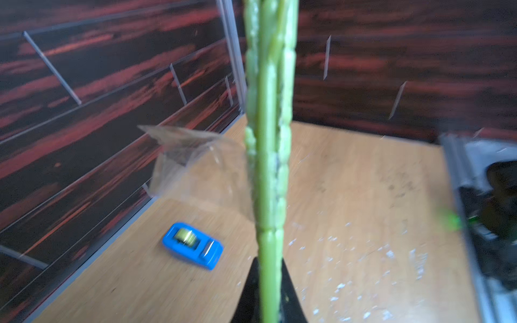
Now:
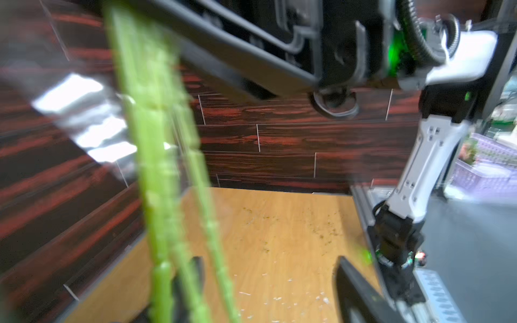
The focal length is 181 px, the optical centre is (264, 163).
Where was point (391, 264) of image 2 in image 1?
[492, 237]
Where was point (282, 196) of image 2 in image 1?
[344, 136]
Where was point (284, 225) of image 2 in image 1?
[345, 167]
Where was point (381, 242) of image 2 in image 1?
[483, 208]
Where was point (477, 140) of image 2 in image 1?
out of view
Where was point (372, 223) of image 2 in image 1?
[468, 184]
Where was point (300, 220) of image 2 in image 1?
[365, 165]
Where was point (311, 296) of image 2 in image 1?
[372, 244]
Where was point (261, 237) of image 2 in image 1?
[316, 175]
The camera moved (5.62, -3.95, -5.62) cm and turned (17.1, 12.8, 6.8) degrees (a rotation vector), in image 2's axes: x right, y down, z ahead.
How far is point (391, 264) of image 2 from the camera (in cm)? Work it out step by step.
Match in image 1: (492, 237)
Lens distortion: small, but non-square pixels can throw off triangulation
Estimated depth: about 43.5 cm
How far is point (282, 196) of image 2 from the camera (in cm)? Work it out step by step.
Match in image 1: (344, 136)
Lens distortion: small
Without the rotation = (344, 136) rotated by (-17.1, -12.8, -6.8) degrees = (299, 184)
Disparity in x = 299 - 282 = 17 px
Pixels from centre = 299 - 264 = 35 px
Depth = (focal length * move right - pixels from centre * move ahead) / disparity = (181 * 5.62 - 35 * (-5.62)) / 17 = (1017.22 - (-196.7)) / 17 = 1213.92 / 17 = 71.4 cm
